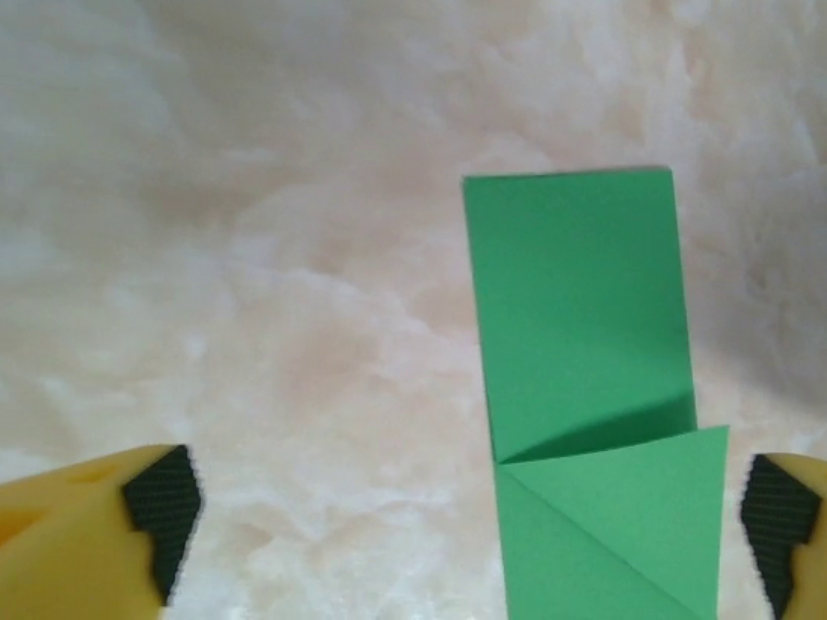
How far is the paper at (607, 472) from my fingertips? (in centimeters)
14.8 centimeters

